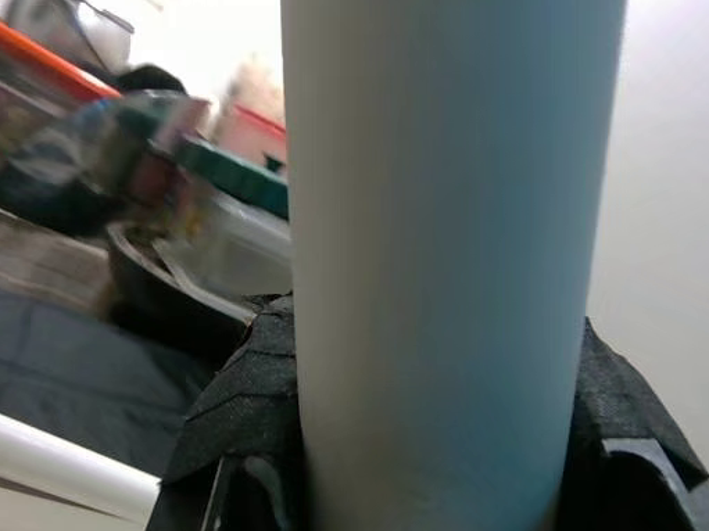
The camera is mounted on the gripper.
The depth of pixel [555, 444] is 60 millimeters.
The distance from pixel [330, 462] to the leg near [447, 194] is 32 millimeters.
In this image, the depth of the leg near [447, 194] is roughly 53 millimeters.
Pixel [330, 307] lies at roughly 57 millimeters from the camera.
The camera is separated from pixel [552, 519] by 64 millimeters.
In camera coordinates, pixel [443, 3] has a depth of 51 millimeters.
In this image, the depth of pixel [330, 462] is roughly 62 millimeters.
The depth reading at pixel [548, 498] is 62 millimeters.
